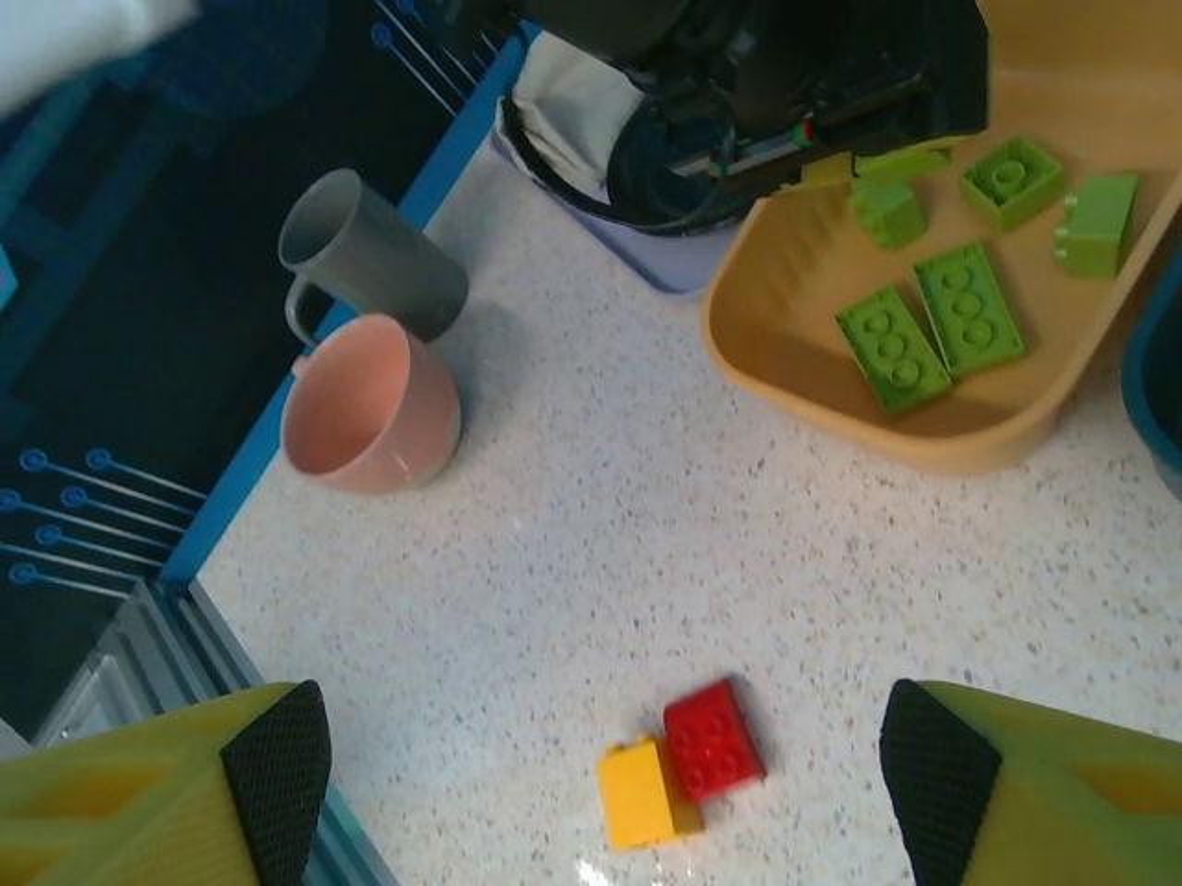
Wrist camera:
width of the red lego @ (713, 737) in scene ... 3.8 centimeters
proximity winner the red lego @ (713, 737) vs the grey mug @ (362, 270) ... the red lego
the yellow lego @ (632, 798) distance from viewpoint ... 31.1 centimeters
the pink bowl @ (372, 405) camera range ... 50.7 centimeters
